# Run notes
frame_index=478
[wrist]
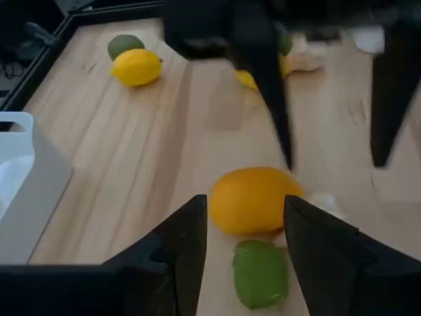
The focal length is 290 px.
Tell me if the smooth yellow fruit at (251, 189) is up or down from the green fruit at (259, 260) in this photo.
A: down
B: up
B
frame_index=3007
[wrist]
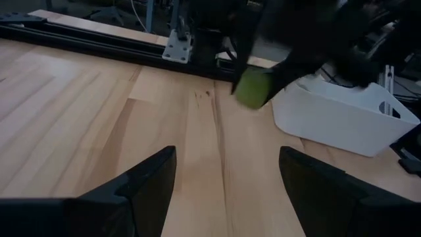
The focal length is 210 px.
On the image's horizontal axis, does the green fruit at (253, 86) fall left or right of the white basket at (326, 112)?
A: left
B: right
A
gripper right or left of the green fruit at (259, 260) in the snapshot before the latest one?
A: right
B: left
B
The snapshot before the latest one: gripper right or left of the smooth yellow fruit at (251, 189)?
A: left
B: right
A
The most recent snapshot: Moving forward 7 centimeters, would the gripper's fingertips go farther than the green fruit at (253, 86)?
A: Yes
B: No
B
